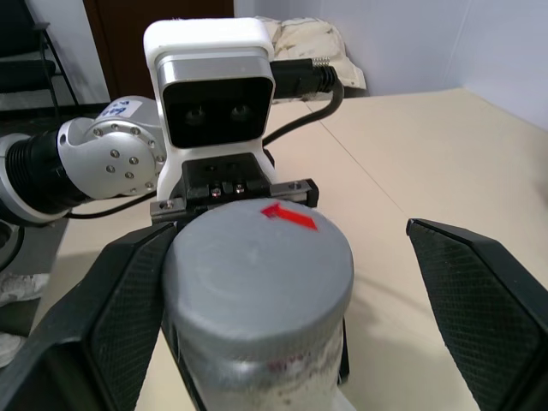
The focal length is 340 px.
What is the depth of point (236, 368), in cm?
7.4
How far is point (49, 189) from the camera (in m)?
0.22
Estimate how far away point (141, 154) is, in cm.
21.3
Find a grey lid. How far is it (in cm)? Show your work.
Pixel: (258, 286)
Opposite edges: (163, 279), (352, 279)
Span in pixels = 352 - 163 = 189 px
Actual span ~ 4.6 cm
Depth = focal length * actual span / span in pixels = 340 * 4.6 / 189 = 8.3 cm
